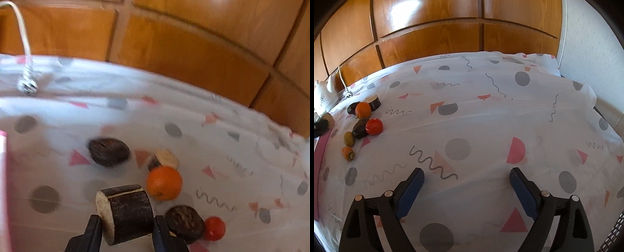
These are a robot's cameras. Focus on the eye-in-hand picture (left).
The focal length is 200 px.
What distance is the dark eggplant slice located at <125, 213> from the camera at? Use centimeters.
9.4 cm
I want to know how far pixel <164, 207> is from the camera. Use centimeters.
20.5 cm
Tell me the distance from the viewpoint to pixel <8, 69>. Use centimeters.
31.4 cm
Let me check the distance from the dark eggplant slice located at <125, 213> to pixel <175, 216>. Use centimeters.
10.1 cm
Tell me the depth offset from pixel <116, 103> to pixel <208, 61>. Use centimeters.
13.2 cm
